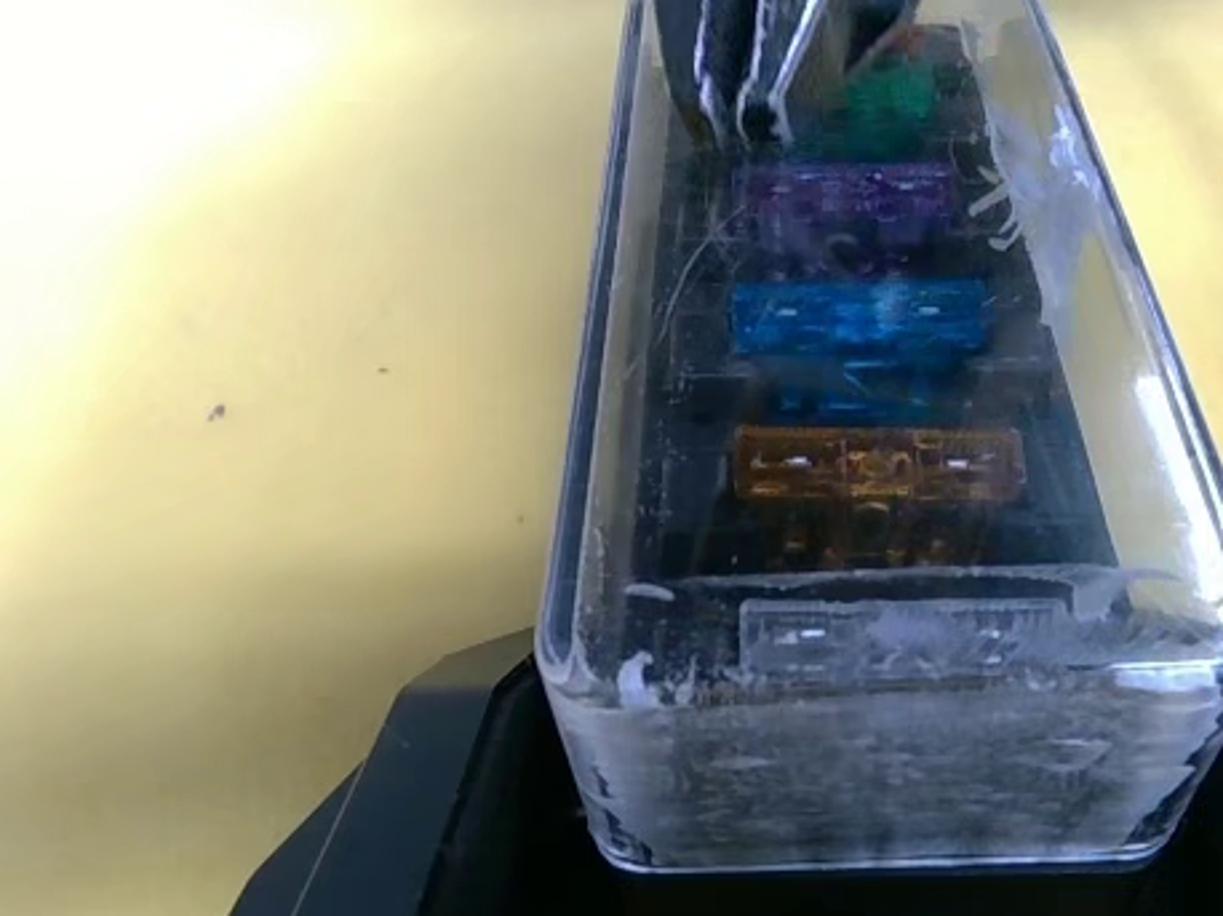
Which vertical edge of the picture, left or right, is nearest to the blue fuse seen at <930, 316>?
A. left B. right
Answer:
B.
Would turning the camera left swing it toward or away from the blue fuse seen at <930, 316>?
A. away from B. toward
Answer:
A.
